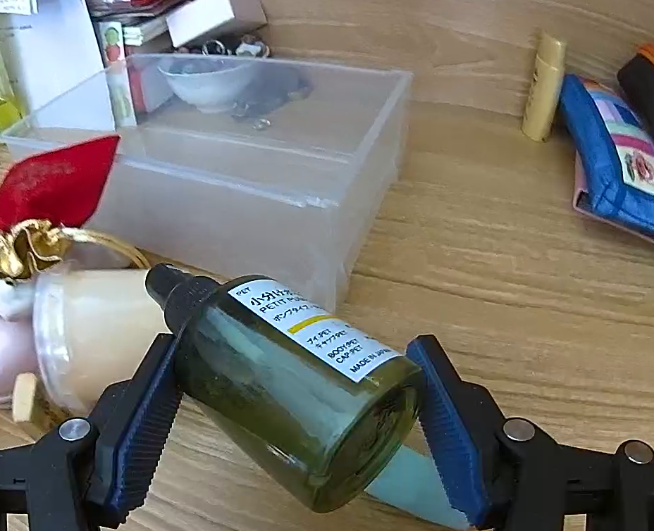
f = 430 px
In this image, the depth of the small white bowl seen at (206, 86) is roughly 13 inches.
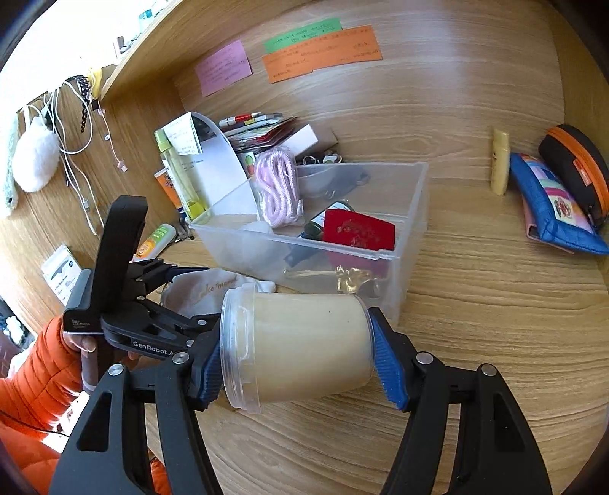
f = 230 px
In this image, the depth of point (474, 238) is roughly 9 inches.
